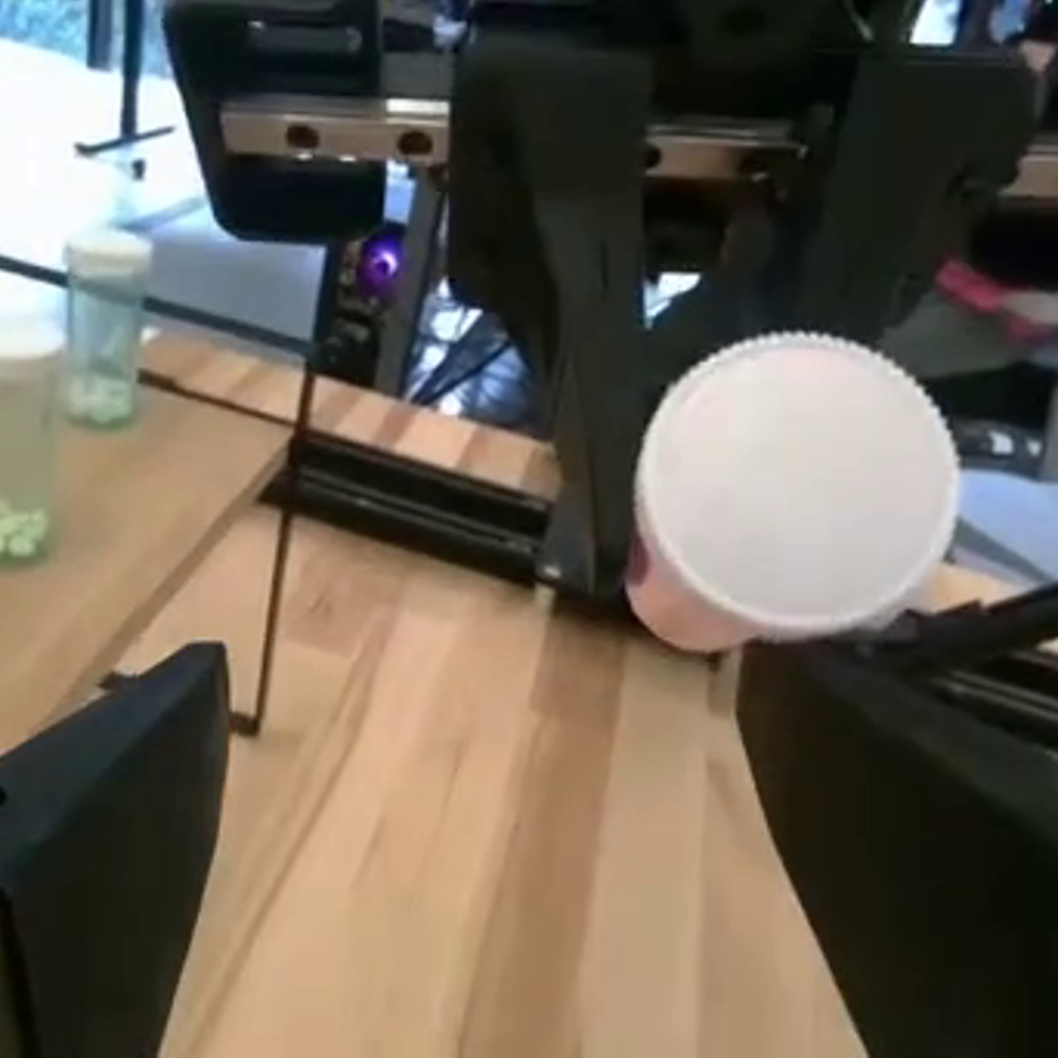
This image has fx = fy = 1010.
Planning a pinch grasp on the white round cap at pixel (x=799, y=465): how wide is it in mm? 29
